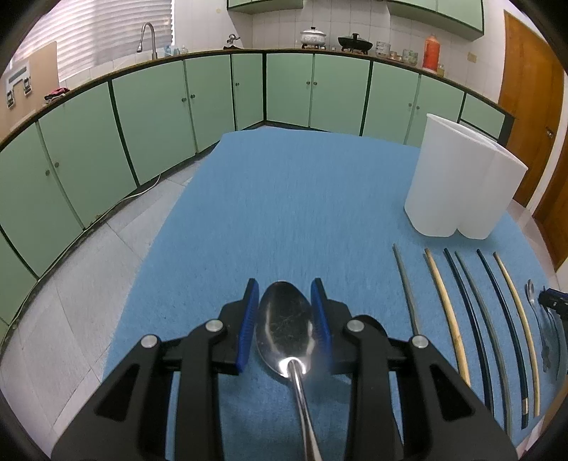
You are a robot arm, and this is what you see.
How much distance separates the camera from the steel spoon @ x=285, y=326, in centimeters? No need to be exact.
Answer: The depth is 11 cm.
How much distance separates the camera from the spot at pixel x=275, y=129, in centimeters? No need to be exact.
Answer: The depth is 42 cm.
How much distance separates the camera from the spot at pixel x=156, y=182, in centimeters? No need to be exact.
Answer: The depth is 121 cm.
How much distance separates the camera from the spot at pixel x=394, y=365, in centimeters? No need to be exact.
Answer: The depth is 6 cm.
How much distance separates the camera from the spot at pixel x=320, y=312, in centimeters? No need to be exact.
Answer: The depth is 9 cm.
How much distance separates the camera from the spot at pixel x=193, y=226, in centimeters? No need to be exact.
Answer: The depth is 21 cm.
